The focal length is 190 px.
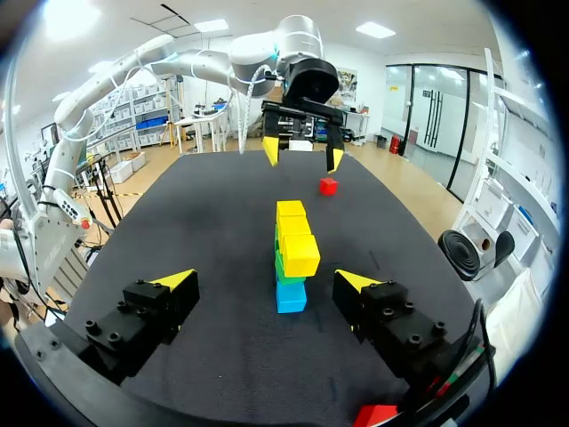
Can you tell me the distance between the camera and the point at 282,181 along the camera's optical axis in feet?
1.57

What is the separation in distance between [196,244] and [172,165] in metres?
0.43

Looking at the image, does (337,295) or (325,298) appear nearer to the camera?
(337,295)

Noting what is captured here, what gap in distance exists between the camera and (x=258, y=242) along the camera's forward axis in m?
0.30

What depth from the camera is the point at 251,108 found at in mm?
3730

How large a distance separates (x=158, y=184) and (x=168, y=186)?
0.04m

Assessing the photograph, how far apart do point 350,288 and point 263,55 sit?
1.340 ft

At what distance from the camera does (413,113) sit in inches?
118.29

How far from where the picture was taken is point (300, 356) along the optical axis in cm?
15.0

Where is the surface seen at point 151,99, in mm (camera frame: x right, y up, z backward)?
(-2773, 2476, -3127)

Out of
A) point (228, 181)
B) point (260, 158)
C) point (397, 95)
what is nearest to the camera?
point (228, 181)

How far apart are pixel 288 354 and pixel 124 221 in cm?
40.3

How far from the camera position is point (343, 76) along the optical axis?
11.482ft

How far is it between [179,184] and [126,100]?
484.8cm

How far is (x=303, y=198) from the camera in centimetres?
41.3

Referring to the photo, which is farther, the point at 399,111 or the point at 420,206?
the point at 399,111

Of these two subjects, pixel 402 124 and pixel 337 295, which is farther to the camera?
pixel 402 124

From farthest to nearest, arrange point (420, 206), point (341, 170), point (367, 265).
1. point (420, 206)
2. point (341, 170)
3. point (367, 265)

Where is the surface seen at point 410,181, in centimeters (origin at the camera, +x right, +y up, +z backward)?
(222.4, 41.7, -241.8)

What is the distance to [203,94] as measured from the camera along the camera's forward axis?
3.48m

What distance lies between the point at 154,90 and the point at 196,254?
15.171ft

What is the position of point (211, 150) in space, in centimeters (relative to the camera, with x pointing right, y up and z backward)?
(-106.4, 97.6, -305.2)

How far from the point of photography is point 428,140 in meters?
2.80
